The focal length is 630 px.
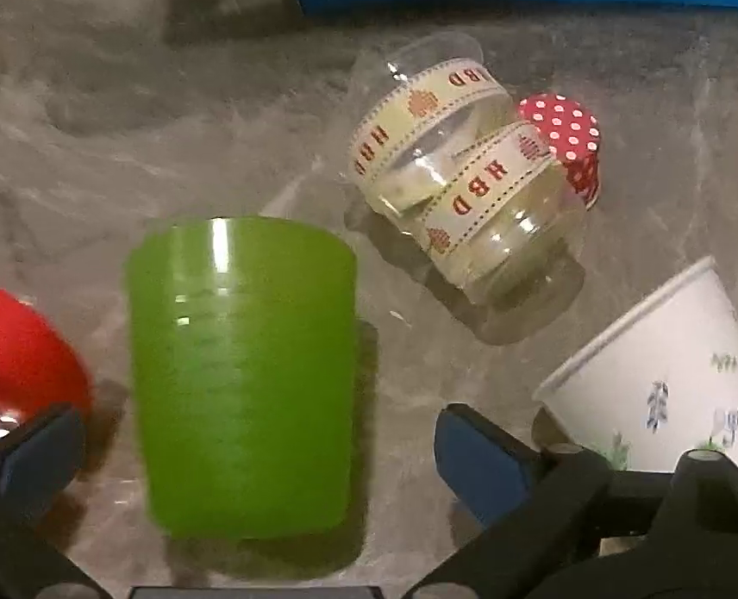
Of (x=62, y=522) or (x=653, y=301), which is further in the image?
(x=62, y=522)

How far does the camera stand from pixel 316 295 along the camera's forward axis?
0.535ft

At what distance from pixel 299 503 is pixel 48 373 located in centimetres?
8.9

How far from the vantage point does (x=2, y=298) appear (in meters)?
0.18

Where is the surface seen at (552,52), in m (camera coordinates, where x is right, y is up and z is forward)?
(0.096, 0.122, 0.300)

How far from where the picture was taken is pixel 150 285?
162 mm

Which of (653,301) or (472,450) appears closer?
(472,450)

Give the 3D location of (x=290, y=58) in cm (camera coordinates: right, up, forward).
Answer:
(-3.7, 12.1, 30.6)

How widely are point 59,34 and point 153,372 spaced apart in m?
0.29

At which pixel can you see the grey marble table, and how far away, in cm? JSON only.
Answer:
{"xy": [700, 167], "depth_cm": 26.0}

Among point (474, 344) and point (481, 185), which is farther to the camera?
point (474, 344)

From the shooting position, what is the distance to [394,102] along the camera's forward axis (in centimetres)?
19.7

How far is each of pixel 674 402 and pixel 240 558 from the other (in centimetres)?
13.5

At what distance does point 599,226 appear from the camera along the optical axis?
0.809 feet

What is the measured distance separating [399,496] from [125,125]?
8.47 inches

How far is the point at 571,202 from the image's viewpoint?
20.1cm

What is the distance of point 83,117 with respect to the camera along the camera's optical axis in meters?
0.29

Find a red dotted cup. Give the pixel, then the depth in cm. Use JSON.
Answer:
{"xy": [566, 141], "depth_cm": 23.1}

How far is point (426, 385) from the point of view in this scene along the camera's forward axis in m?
0.22
